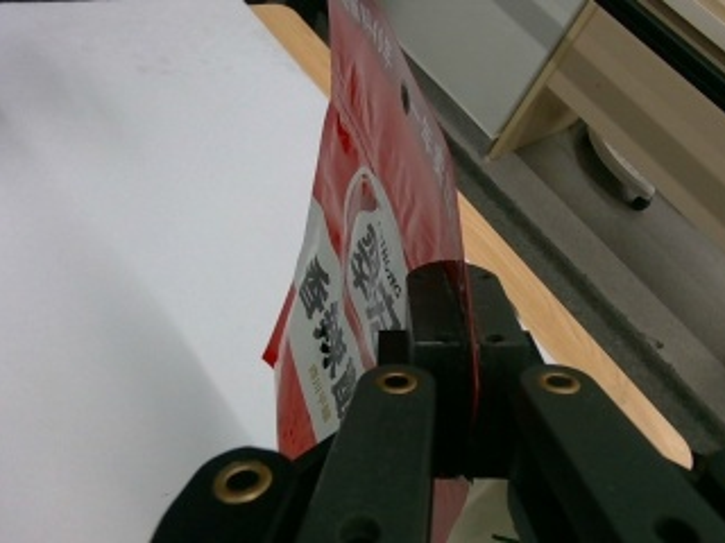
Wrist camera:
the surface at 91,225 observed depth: 42 cm
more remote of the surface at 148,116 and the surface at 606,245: the surface at 606,245
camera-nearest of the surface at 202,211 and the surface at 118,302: the surface at 118,302
